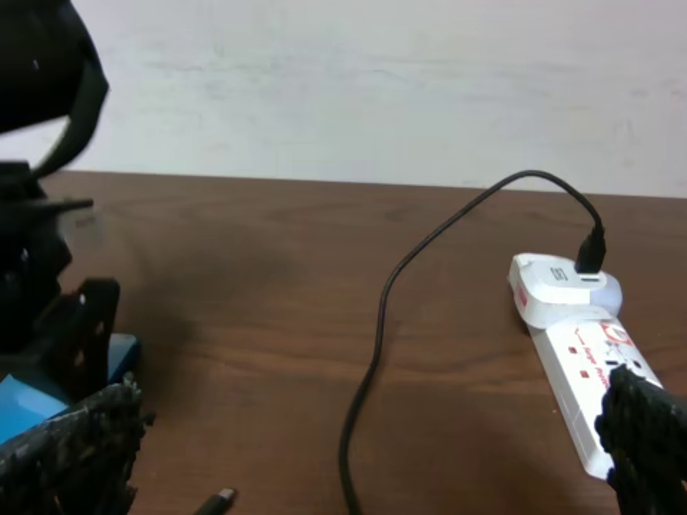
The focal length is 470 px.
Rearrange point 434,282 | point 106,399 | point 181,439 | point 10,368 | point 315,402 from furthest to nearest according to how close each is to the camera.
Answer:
point 434,282 > point 315,402 > point 181,439 > point 10,368 > point 106,399

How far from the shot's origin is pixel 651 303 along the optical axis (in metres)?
0.40

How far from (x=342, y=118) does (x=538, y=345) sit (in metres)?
0.37

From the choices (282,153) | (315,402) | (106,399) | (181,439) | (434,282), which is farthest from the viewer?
(282,153)

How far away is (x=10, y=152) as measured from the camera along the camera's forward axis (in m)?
0.64

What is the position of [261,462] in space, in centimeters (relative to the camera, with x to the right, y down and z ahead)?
(-4.7, 11.8, 26.9)

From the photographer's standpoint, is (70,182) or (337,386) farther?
(70,182)

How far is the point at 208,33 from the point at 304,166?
0.19 meters

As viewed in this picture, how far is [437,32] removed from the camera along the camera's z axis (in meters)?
0.52

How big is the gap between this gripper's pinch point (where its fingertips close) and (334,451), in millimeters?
197

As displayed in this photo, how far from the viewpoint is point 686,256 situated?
1.526 feet

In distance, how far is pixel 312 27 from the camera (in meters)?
0.53

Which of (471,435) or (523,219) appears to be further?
(523,219)

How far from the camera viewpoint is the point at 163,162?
63.0 centimetres

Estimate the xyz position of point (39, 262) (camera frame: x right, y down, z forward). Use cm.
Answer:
(-15.0, 0.2, 23.3)

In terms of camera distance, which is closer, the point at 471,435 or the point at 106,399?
the point at 106,399

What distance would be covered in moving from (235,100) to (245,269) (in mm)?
252

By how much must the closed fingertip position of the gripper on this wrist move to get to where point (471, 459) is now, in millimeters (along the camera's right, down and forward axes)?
(73, 84, 175)

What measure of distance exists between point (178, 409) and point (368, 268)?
0.21 meters

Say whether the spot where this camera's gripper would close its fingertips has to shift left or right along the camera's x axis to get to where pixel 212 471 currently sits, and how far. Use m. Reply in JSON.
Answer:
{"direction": "left", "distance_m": 0.077}

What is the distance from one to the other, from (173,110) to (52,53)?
41.0 centimetres

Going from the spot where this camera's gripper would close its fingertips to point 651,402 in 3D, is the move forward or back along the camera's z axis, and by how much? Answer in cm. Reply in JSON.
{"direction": "back", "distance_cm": 1.8}

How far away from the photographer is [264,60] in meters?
0.55

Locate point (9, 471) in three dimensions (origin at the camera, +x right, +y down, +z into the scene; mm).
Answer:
(-47, 30, 67)

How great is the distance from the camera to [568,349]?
310mm

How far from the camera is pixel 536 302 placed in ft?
1.09

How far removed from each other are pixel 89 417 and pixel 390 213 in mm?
478
